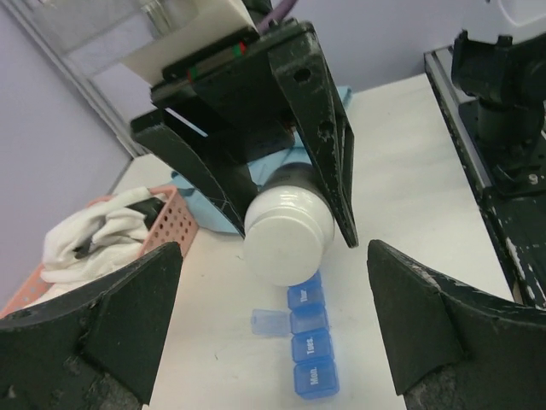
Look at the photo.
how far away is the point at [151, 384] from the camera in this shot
0.113 m

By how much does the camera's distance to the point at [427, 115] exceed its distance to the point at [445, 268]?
0.179 m

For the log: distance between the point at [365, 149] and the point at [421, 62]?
0.279 m

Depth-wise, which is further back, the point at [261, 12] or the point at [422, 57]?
The point at [422, 57]

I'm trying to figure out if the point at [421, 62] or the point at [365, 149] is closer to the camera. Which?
The point at [365, 149]

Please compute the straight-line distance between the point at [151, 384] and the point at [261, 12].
0.188 m

